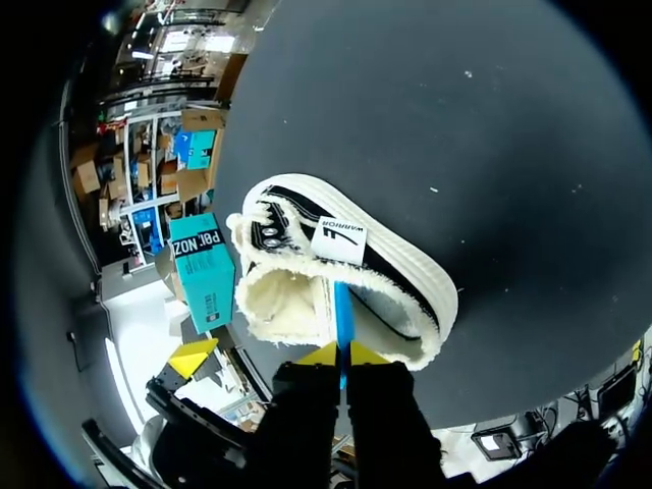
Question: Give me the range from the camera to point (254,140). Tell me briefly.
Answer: The z-distance from the camera to point (254,140) is 0.297 m.

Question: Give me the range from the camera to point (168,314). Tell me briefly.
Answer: The z-distance from the camera to point (168,314) is 2.554 m.

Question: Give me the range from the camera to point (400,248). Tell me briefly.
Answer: The z-distance from the camera to point (400,248) is 0.154 m.

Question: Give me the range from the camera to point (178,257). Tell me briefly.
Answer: The z-distance from the camera to point (178,257) is 0.413 m.

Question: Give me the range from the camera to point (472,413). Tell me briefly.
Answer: The z-distance from the camera to point (472,413) is 0.145 m.

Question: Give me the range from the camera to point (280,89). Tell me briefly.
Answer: The z-distance from the camera to point (280,89) is 0.223 m.

